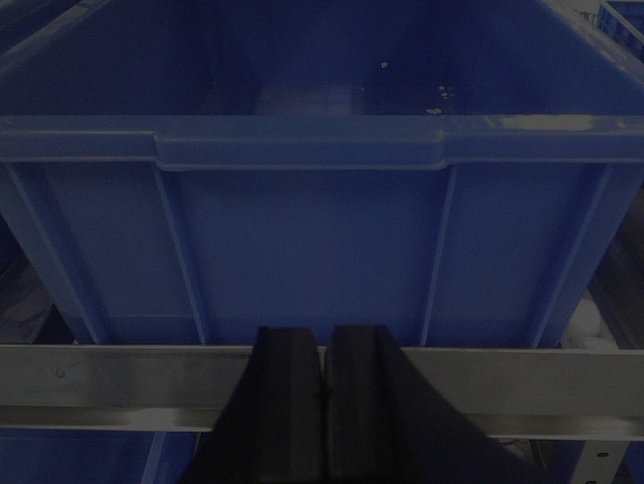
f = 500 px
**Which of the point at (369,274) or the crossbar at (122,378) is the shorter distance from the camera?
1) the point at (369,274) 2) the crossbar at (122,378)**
1) the point at (369,274)

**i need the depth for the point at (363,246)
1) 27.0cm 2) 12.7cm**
1) 27.0cm

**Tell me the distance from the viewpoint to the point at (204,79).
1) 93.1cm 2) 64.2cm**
2) 64.2cm

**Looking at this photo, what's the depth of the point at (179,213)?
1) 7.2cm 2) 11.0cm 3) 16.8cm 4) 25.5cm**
4) 25.5cm

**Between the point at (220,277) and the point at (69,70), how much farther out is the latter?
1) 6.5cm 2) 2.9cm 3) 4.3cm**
3) 4.3cm

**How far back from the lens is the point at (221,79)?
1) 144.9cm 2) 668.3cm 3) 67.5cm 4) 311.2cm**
3) 67.5cm

